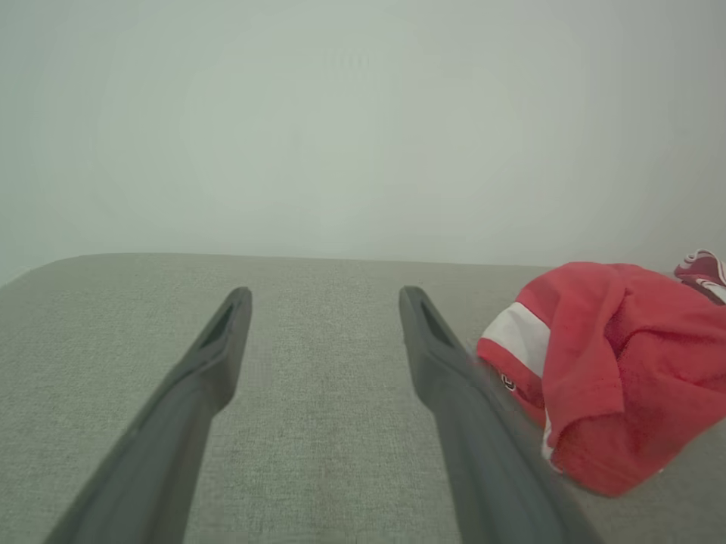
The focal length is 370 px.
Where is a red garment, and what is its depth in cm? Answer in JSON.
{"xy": [631, 361], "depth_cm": 19.4}
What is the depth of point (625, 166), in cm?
60.1
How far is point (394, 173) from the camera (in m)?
0.596
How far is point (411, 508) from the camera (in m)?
0.196
